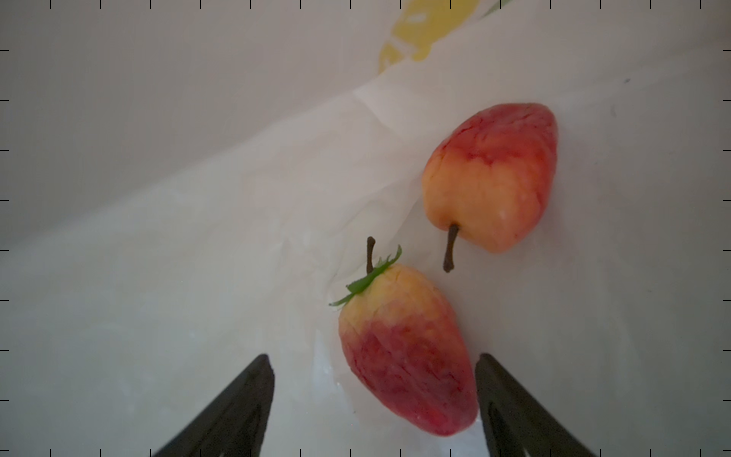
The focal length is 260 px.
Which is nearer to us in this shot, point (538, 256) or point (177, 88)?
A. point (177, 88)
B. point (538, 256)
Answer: B
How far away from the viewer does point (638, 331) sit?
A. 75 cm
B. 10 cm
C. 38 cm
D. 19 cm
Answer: B
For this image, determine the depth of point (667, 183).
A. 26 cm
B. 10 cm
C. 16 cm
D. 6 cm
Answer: B
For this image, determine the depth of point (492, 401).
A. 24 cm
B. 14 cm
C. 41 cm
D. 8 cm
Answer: D
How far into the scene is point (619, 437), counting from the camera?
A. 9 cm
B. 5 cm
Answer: A
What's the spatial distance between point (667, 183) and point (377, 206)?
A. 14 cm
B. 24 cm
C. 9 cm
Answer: A
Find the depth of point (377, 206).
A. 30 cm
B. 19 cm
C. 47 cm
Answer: B
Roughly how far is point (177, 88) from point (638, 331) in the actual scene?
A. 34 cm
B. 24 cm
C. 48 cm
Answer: C
